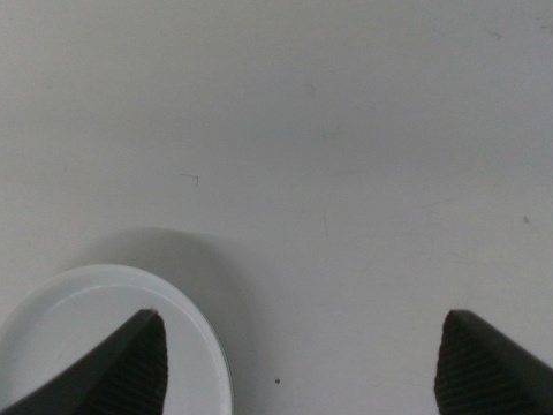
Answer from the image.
### How far is the bowl at (55, 334) laterally from where the fingertips are? Give it in inches.
6.5 left

### please estimate depth for the bowl at (55, 334)
Give it in inches. Just the number.
15.1

